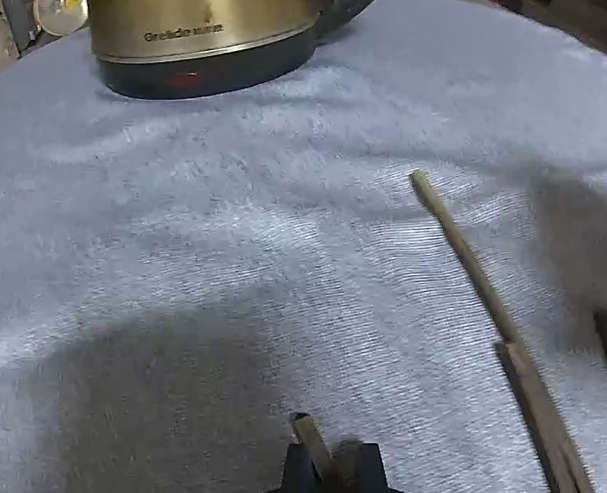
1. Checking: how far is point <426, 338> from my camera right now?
roughly 5.7 inches
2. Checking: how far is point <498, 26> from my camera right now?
roughly 14.8 inches
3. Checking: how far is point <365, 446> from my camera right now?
roughly 4.4 inches
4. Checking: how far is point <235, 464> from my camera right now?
roughly 4.6 inches
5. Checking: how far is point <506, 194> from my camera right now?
roughly 7.7 inches
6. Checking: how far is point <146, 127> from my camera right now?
roughly 9.1 inches
